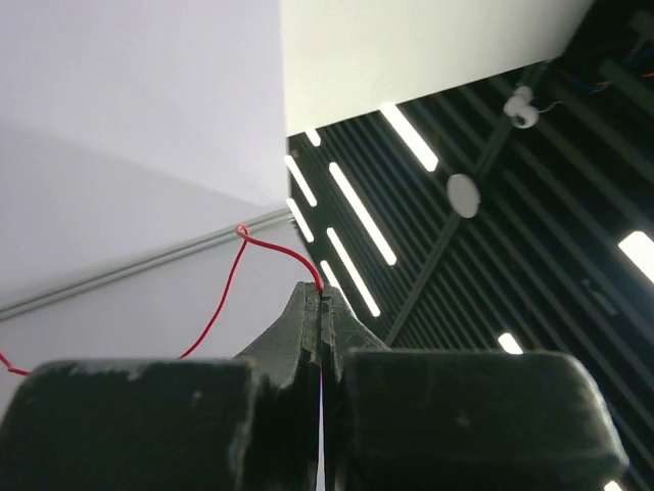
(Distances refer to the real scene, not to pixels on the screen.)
* **d(the spot at pixel (484, 180), the spot at pixel (39, 299)):** 1702 mm
* **true distance the spot at pixel (119, 297) to the spot at pixel (467, 74):** 1133 mm
* **distance camera to the spot at pixel (119, 297):** 1018 mm
* **the spot at pixel (467, 74) compared to the spot at pixel (484, 180), nearer:** the spot at pixel (467, 74)
* **depth order the spot at pixel (252, 278) vs the spot at pixel (234, 65) - farther:** the spot at pixel (252, 278)
* **camera depth of the spot at pixel (39, 299):** 991 mm
